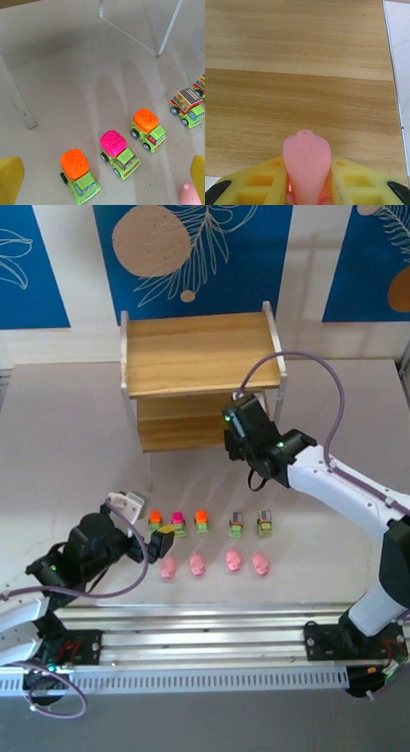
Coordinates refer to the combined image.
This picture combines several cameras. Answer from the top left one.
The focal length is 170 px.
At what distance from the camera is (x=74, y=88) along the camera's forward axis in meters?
0.284

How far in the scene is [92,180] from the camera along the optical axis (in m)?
0.169

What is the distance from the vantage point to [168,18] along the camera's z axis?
473 mm

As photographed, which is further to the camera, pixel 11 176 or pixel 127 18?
pixel 127 18

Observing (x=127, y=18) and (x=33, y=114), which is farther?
(x=127, y=18)

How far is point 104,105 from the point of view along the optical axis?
0.265 meters

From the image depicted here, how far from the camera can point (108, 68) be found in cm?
32.2

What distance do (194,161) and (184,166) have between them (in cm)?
14.3

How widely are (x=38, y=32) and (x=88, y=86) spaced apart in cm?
20.6

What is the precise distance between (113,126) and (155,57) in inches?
7.68

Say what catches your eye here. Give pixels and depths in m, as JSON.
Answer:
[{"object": "cars", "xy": [148, 128], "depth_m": 0.206}]

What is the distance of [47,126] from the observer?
0.236 metres

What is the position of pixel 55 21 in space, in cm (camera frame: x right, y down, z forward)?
(-11.7, -20.3, 41.9)

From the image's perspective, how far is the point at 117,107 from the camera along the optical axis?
264 mm

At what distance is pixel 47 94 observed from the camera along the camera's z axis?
0.272 meters

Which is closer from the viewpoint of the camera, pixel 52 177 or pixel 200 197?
pixel 200 197

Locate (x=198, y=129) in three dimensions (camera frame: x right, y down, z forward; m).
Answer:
(0.144, 0.040, 0.249)

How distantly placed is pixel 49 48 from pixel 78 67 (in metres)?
0.085
